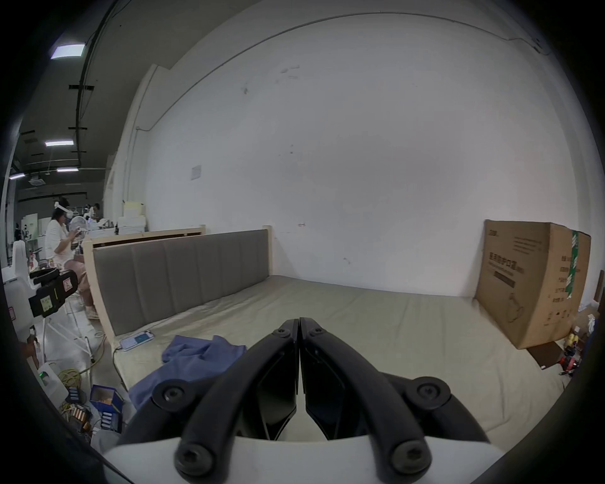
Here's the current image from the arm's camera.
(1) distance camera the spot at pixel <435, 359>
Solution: ~40.2 centimetres.
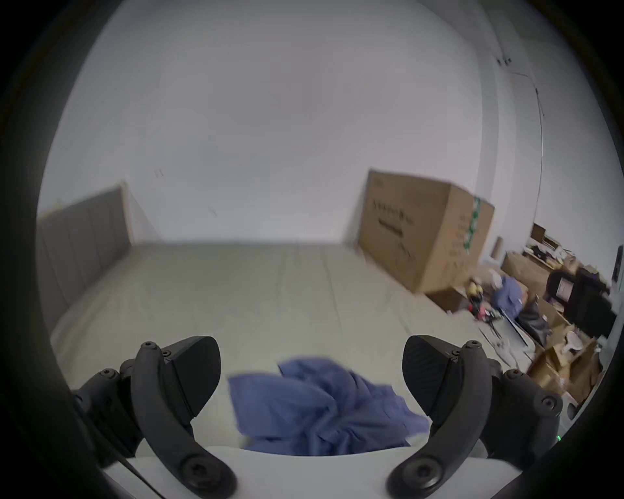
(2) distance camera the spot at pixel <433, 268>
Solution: ~69.2 centimetres.
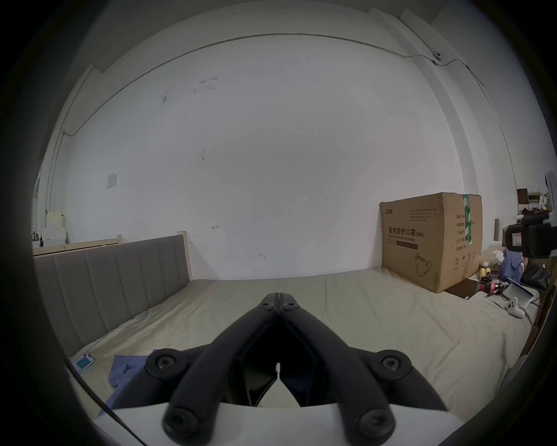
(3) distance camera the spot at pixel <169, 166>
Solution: ~115.2 centimetres.
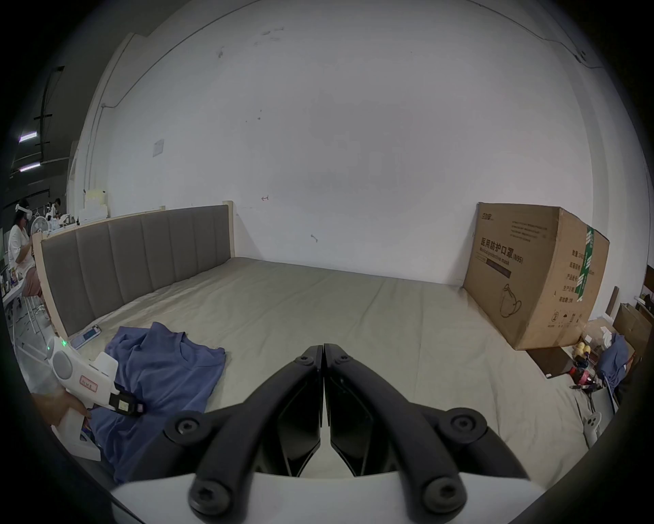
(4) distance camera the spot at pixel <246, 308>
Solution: ~64.3 centimetres.
